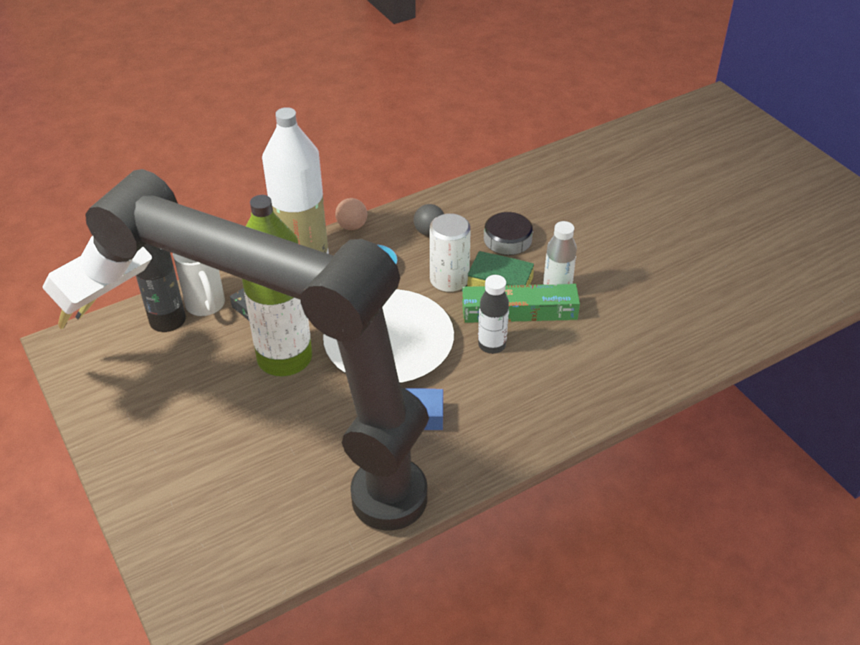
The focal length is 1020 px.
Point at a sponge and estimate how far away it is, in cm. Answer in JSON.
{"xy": [501, 267], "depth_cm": 172.1}
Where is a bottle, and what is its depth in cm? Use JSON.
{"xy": [493, 316], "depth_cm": 156.7}
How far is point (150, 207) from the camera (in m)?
1.288
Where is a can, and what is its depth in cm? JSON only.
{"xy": [449, 252], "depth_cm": 165.9}
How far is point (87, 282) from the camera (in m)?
1.399
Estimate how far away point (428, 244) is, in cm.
181.4
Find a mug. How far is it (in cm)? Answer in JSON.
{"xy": [199, 287], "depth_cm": 164.3}
